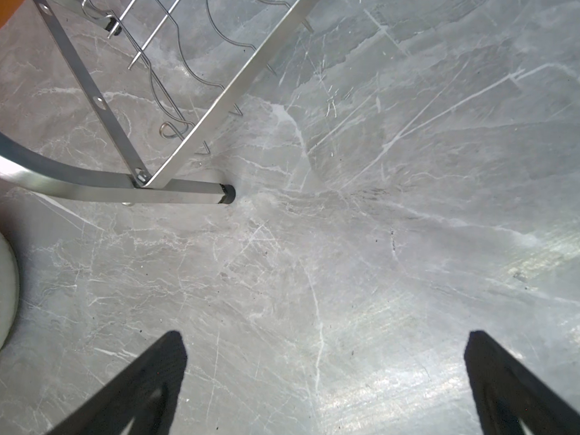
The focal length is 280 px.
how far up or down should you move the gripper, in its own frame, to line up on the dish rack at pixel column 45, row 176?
Up: 1.4 inches
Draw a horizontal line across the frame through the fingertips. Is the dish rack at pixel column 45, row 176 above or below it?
Above
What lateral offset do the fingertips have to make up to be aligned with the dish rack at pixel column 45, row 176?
Left: 5.3 inches
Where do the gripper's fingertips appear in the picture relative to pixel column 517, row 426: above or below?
Above
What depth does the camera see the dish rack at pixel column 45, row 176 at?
5.1 inches
